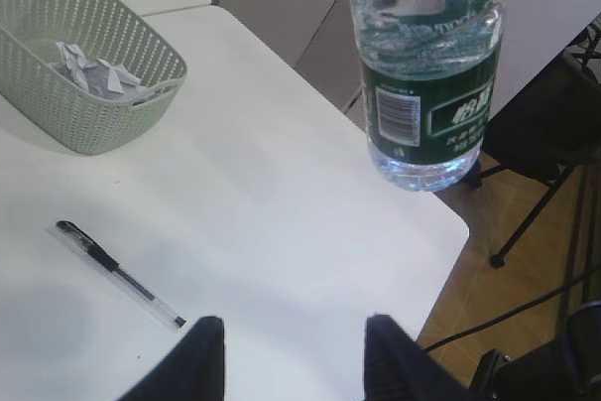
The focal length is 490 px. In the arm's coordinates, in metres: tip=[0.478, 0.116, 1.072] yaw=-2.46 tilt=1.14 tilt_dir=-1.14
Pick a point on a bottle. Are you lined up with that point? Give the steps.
Bottle: at (428, 52)
Spot straight below the gripper: below the image
Gap right in the image ≈ 0.037 m
Gap up in the image ≈ 0.115 m
Image right, in the arm's axes = (cos(yaw), sin(yaw)) = (cos(-2.46), sin(-2.46)) = (-0.777, -0.630)
Image up, in the arm's axes = (-sin(yaw), cos(yaw)) = (0.630, -0.777)
Move = gap right × image right + gap up × image up = 0.037 × (-0.777, -0.630) + 0.115 × (0.630, -0.777) = (0.044, -0.113) m
Goal = tip + move = (0.478, 0.116) + (0.044, -0.113) = (0.522, 0.003) m
Length of the move = √(0.044² + (-0.113)²) = 0.121 m
Lined up (within 0.02 m)? 0.121 ≥ 0.02, so no
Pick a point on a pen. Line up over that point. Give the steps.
Pen: at (69, 228)
Spot straight below the gripper: below the image
Gap right in the image ≈ -0.069 m
Gap up in the image ≈ 0.237 m
Image right, in the arm's axes = (cos(yaw), sin(yaw)) = (cos(-2.46), sin(-2.46)) = (-0.777, -0.630)
Image up, in the arm's axes = (-sin(yaw), cos(yaw)) = (0.630, -0.777)
Move = gap right × image right + gap up × image up = -0.069 × (-0.777, -0.630) + 0.237 × (0.630, -0.777) = (0.203, -0.141) m
Goal = tip + move = (0.478, 0.116) + (0.203, -0.141) = (0.681, -0.025) m
Length of the move = √(0.203² + (-0.141)²) = 0.247 m
Lined up before moving (within 0.02 m)? 0.247 ≥ 0.02, so no
